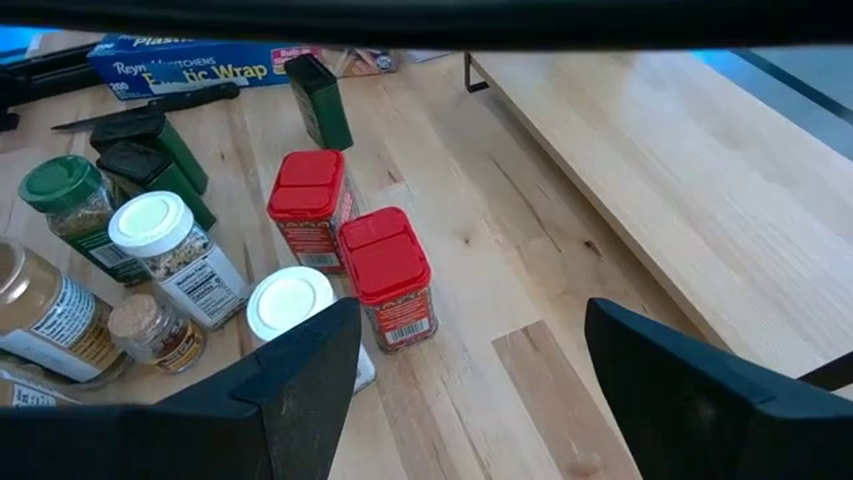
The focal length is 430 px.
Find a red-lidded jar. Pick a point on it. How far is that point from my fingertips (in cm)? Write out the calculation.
Where the fingertips would meet: at (477, 316), depth ≈ 10.9 cm
Red-lidded jar: at (383, 254), depth ≈ 26.5 cm
Ahead = object depth − fingertip depth = 26.5 − 10.9 = 15.6 cm
Right of the fingertips ≈ -4.2 cm
Down from the fingertips ≈ -1.2 cm
Distance = √(ahead² + right² + down²) = √(15.6² + (-4.2)² + (-1.2)²) = 16.2 cm
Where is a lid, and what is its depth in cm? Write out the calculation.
Pixel: (295, 294)
Opposite edges: (248, 321), (323, 276)
Apparent span = √((323 − 248)² + (321 − 276)²) = 87 px
True span ≈ 4.3 cm
Distance from the camera = focal length × true span / apparent span = 430 × 4.3 / 87 = 21.3 cm
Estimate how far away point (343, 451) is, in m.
0.275
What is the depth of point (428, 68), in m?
0.524
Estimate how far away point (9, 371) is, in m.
0.237
